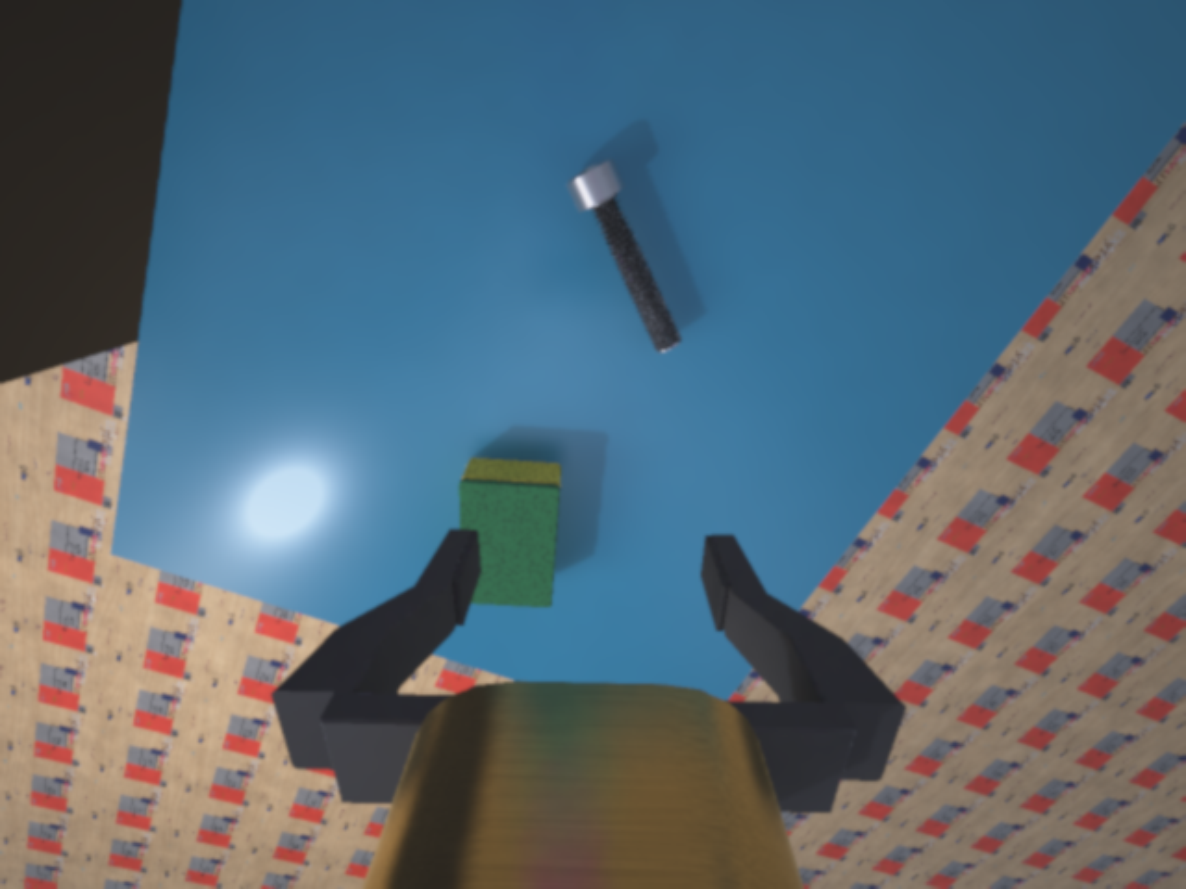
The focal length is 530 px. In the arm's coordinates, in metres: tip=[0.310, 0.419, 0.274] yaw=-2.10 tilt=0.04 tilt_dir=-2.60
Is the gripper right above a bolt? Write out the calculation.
Bolt: pixel (625, 250)
Spot straight below the gripper: (583, 344)
Offset right in the image ≈ 0.025 m
Offset up in the image ≈ 0.063 m
Image right, in the arm's axes = (cos(yaw), sin(yaw)) = (cos(-2.10), sin(-2.10)) = (-0.505, -0.863)
Image up, in the arm's axes = (-sin(yaw), cos(yaw)) = (0.863, -0.505)
Move = offset right × image right + offset up × image up = 0.025 × (-0.505, -0.863) + 0.063 × (0.863, -0.505) = (0.042, -0.053) m
New position = tip + move = (0.310, 0.419) + (0.042, -0.053) = (0.352, 0.366) m
Distance to move = √(0.042² + (-0.053)²) = 0.068 m
Lined up (within 0.02 m)? 0.068 ≥ 0.02, so no
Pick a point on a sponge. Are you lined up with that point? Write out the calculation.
Sponge: pixel (512, 528)
Spot straight below the gripper: (583, 344)
Offset right in the image ≈ -0.050 m
Offset up in the image ≈ -0.124 m
Image right, in the arm's axes = (cos(yaw), sin(yaw)) = (cos(-2.10), sin(-2.10)) = (-0.505, -0.863)
Image up, in the arm's axes = (-sin(yaw), cos(yaw)) = (0.863, -0.505)
Move = offset right × image right + offset up × image up = -0.050 × (-0.505, -0.863) + (-0.124) × (0.863, -0.505) = (-0.082, 0.106) m
New position = tip + move = (0.310, 0.419) + (-0.082, 0.106) = (0.228, 0.525) m
Distance to move = √((-0.082)² + 0.106²) = 0.134 m
Lined up (within 0.02 m)? 0.134 ≥ 0.02, so no
